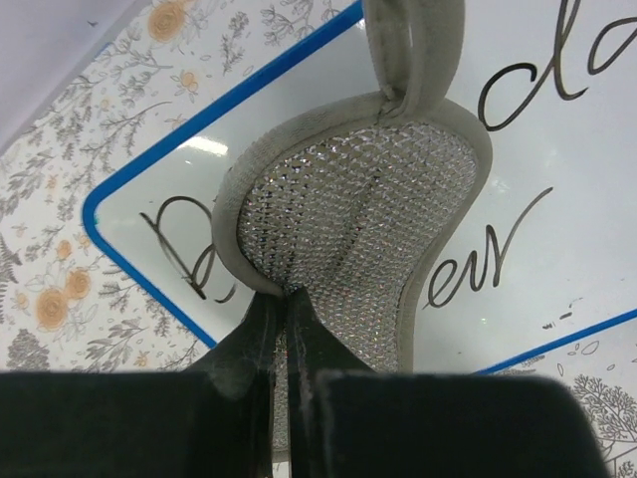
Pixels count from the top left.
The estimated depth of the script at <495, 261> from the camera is 21.0 cm.
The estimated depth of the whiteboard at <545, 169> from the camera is 18.4 cm.
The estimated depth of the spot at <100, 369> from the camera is 37.9 cm.
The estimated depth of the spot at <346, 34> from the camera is 15.0 cm.
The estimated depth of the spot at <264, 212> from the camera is 11.5 cm.
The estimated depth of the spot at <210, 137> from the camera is 16.5 cm.
